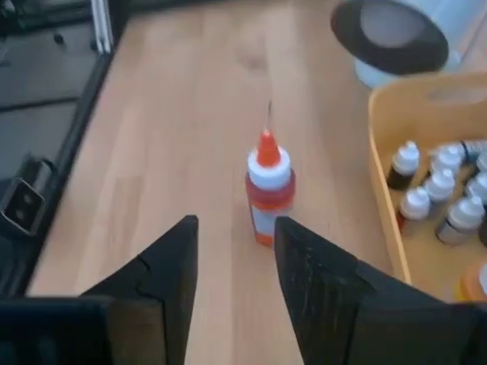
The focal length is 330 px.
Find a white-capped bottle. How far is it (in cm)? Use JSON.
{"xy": [459, 226], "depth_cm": 22.7}
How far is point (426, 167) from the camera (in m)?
0.286
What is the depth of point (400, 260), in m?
0.205
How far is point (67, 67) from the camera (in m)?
1.879
